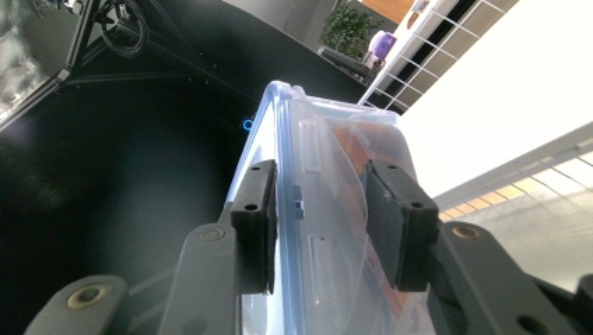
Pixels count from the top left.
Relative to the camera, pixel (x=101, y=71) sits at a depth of 1441 mm.
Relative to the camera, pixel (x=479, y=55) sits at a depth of 245 mm.
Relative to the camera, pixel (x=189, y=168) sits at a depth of 1456 mm.
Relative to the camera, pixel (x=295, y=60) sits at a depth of 1371 mm.
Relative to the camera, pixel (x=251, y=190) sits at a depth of 89 mm.
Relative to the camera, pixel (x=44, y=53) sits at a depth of 2943 mm.
